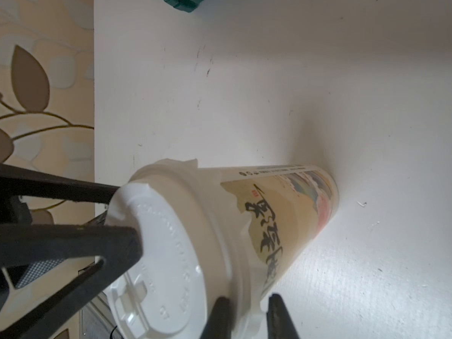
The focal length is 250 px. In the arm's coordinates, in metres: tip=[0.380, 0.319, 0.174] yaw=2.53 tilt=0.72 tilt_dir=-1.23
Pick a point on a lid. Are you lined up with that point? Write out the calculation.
Lid: at (156, 297)
Going straight down, the gripper lands at: (353, 214)
Offset right in the image ~ -0.048 m
Offset up in the image ~ -0.009 m
Image right, in the arm's axes = (cos(yaw), sin(yaw)) = (cos(2.53), sin(2.53)) = (-0.819, 0.574)
Image up, in the arm's axes = (-sin(yaw), cos(yaw)) = (-0.574, -0.819)
Move = offset right * image right + offset up * image up = -0.048 * (-0.819, 0.574) + (-0.009) * (-0.574, -0.819) = (0.044, -0.020) m
Target = tip + move = (0.380, 0.319) + (0.044, -0.020) = (0.424, 0.299) m
Length of the move = sqrt(0.044**2 + (-0.020)**2) = 0.048 m
Lined up (within 0.02 m)? 0.048 >= 0.02, so no
